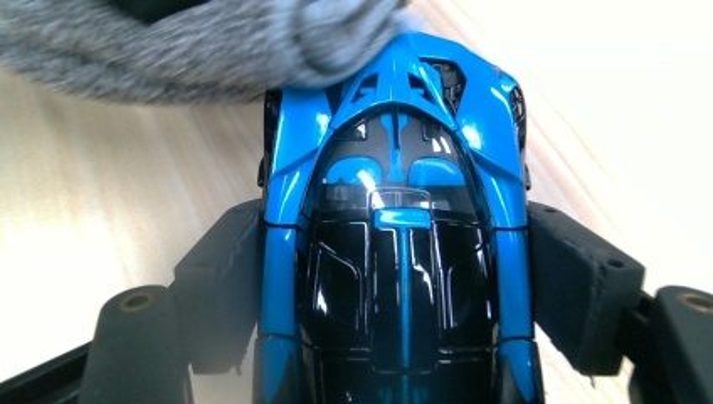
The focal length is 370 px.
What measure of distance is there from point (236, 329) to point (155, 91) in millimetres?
85

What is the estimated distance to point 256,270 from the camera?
0.250ft

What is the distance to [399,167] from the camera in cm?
7.8

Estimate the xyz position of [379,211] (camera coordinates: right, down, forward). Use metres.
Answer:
(0.005, 0.002, 0.075)

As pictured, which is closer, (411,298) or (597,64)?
(411,298)

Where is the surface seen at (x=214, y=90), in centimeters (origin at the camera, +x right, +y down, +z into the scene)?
(-4.2, -3.3, 10.8)

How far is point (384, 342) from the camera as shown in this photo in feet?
0.226

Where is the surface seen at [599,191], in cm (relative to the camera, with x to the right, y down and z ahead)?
(11.6, -0.5, 17.3)

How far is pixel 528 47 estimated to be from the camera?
20.4cm

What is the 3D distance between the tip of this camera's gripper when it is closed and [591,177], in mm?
124

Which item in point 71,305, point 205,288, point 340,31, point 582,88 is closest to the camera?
point 205,288

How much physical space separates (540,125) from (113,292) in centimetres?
21.6

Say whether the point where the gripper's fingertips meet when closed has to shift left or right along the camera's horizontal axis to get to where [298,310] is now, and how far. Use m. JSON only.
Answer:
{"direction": "left", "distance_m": 0.020}

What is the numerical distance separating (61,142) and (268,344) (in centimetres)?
18.2

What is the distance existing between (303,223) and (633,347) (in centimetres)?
6.3

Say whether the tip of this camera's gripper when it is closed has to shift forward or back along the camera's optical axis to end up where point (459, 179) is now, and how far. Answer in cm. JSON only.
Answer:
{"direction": "back", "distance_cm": 3.4}

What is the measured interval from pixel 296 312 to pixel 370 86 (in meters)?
0.052

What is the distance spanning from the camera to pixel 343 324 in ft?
0.232

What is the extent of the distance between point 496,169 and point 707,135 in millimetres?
182

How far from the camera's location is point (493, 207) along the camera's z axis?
0.077m

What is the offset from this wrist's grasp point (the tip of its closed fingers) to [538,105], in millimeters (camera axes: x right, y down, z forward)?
(87, -57, 78)

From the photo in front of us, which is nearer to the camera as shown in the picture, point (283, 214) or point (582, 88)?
point (283, 214)

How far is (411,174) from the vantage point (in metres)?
0.078

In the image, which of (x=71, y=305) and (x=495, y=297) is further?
(x=71, y=305)

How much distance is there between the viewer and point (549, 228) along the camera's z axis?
0.075m

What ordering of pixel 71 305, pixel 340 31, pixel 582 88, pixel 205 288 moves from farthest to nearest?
pixel 582 88
pixel 71 305
pixel 340 31
pixel 205 288

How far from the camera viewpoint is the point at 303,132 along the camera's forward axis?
83 millimetres
